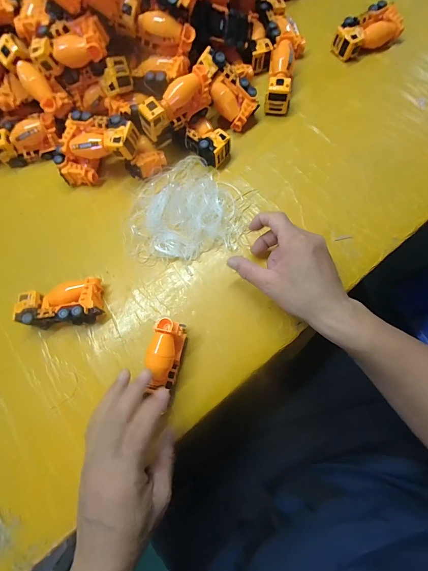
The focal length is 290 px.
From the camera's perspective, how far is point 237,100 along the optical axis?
436 millimetres

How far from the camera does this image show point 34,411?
1.190 ft

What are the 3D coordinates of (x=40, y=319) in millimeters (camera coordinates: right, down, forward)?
(-215, 42, 361)

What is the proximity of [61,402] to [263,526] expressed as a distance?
282 millimetres

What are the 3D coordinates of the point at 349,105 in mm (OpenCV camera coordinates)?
(214, -284, 458)

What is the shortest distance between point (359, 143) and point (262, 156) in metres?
0.143

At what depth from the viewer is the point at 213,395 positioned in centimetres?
34.8

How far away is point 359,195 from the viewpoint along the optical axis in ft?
1.354

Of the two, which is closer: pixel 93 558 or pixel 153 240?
pixel 93 558

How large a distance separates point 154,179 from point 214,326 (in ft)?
0.788

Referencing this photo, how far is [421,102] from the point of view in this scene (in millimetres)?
447

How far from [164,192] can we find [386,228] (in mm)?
308

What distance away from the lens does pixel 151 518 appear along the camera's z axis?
260mm

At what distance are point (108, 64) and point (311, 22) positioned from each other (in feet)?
1.256

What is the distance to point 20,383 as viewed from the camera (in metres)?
0.376

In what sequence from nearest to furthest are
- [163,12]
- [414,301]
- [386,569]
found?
[386,569] < [163,12] < [414,301]

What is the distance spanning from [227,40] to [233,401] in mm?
539

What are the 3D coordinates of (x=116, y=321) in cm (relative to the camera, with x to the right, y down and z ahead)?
(-12.9, 4.8, 38.6)

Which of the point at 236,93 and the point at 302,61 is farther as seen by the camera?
the point at 302,61

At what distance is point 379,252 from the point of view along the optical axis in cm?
38.3

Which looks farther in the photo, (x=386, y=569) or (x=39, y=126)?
(x=39, y=126)

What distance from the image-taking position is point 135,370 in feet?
1.195

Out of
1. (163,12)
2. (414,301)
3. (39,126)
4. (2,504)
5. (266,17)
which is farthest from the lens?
(414,301)
